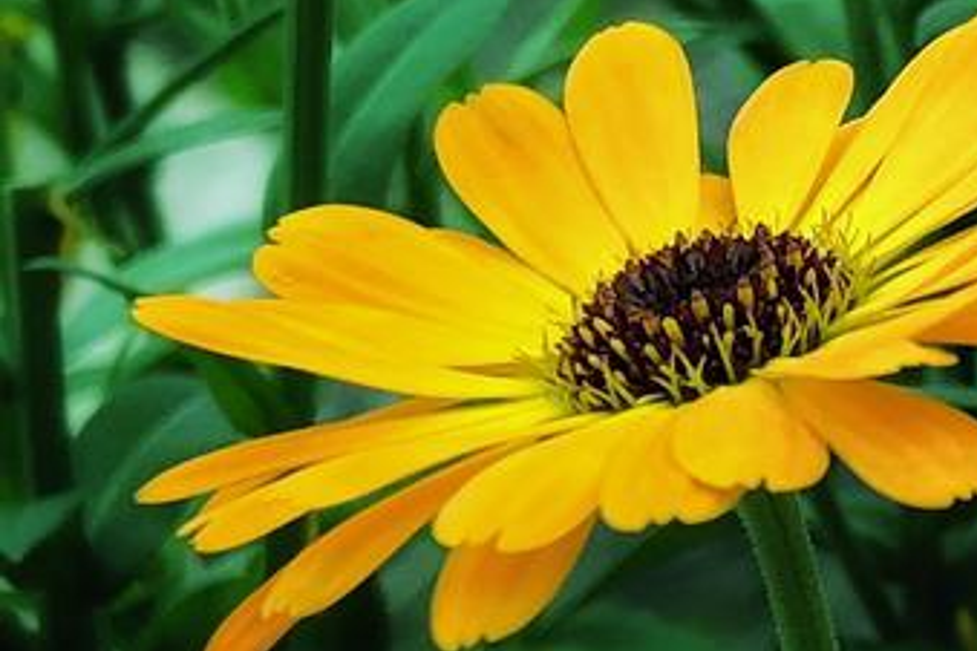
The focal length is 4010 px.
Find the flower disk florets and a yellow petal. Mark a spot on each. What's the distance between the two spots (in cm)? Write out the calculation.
Flower disk florets: at (701, 318), depth: about 20.0 cm
Yellow petal: at (332, 344), depth: about 19.2 cm
Offset in the image plane: about 1.8 cm
Depth offset = 20.0 - 19.2 = 0.8 cm
Straight-line distance = sqrt(offset in the image plane^2 + depth offset^2) = sqrt(1.8^2 + 0.8^2) = 2.0 cm
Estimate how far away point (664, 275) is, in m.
0.206
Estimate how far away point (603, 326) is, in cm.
20.3
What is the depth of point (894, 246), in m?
0.200
